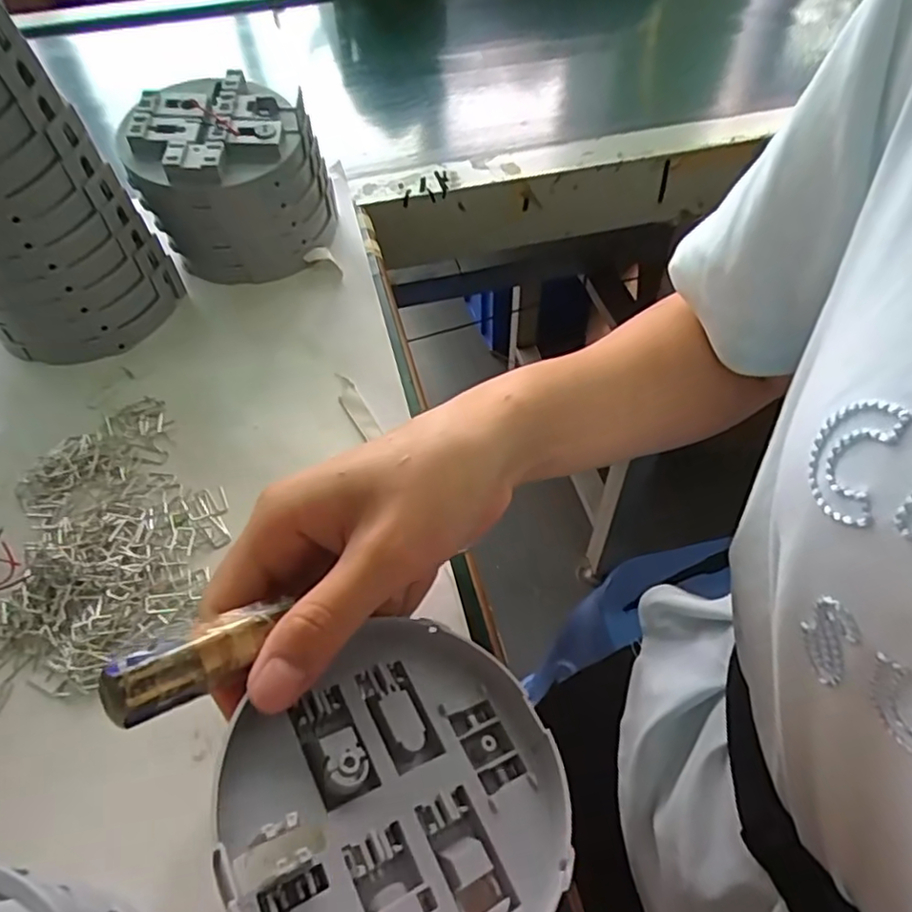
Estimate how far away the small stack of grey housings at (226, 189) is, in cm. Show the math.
Edges: (127, 180), (332, 180)
True size across the line of sight ≈ 12.7 cm
Size in pixels = 332 − 127 = 205 px
Focal length ≈ 640 px
Distance from the camera = focal length × true size ÷ size in pixels = 640 × 12.7 ÷ 205 = 39.6 cm
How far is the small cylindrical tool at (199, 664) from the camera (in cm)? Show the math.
Edges: (98, 690), (293, 604)
True size across the line of sight ≈ 6.2 cm
Size in pixels = √((293 − 98)² + (690 − 604)²) = 213 px
Distance from the camera = focal length × true size ÷ size in pixels = 640 × 6.2 ÷ 213 = 18.6 cm
